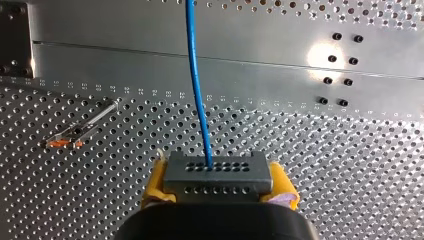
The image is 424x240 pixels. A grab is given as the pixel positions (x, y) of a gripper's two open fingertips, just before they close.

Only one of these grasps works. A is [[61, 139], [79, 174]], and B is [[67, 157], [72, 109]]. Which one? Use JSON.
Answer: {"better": "B", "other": "finger_hits_object"}

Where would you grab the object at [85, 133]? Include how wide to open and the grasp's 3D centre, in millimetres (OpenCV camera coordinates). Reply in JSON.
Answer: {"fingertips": [[39, 131], [110, 138]], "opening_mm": 72, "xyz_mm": [-143, 7, 313]}

